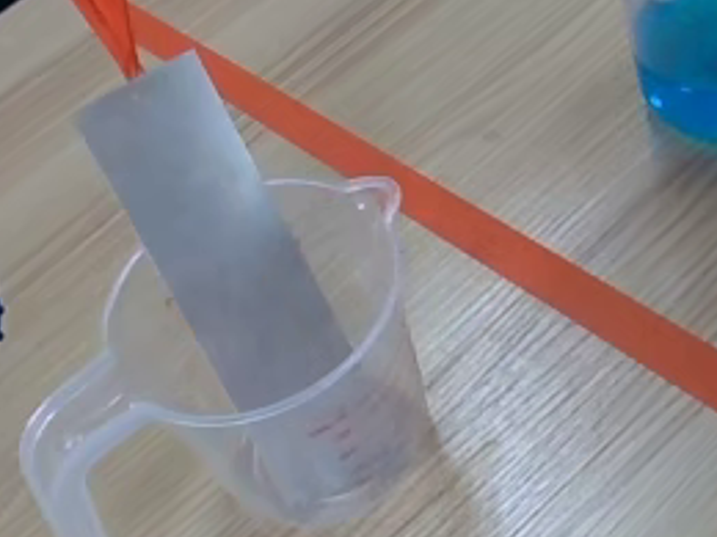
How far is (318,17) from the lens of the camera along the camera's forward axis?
554mm

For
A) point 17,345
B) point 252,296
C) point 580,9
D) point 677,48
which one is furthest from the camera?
point 580,9

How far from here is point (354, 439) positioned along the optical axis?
0.313 meters

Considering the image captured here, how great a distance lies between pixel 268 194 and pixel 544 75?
18.3 centimetres

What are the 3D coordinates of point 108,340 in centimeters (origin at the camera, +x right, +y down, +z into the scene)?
(-7.5, 2.1, 31.9)

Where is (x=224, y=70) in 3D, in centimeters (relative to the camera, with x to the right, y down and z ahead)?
(-6.7, -9.9, 54.4)

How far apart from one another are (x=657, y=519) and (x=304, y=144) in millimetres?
236

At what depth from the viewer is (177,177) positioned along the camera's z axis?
0.331 meters

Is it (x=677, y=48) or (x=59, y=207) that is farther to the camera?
(x=59, y=207)

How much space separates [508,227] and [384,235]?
0.383ft

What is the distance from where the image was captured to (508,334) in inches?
15.46

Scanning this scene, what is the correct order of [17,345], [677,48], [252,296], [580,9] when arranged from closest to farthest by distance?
[252,296] → [677,48] → [17,345] → [580,9]

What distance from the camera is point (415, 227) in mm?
439

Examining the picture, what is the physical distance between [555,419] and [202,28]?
31.2 centimetres

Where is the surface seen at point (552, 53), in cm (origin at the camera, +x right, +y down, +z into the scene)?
(8.4, -9.4, 48.9)

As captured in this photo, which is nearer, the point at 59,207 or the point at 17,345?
the point at 17,345

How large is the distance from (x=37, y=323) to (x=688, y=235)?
0.265m

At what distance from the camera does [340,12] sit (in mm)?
551

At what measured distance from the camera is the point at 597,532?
33.4 cm

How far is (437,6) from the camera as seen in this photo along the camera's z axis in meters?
0.533

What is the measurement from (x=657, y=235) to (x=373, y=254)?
129 mm

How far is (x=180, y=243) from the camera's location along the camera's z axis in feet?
1.108
